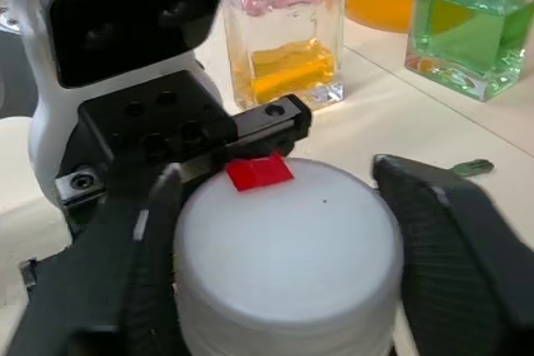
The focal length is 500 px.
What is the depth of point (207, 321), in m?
0.082
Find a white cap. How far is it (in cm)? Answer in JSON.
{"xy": [290, 266], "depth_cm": 8.2}
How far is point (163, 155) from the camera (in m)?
0.125
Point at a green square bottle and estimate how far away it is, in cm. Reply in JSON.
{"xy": [472, 20], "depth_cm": 40.6}
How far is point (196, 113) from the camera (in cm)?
13.4
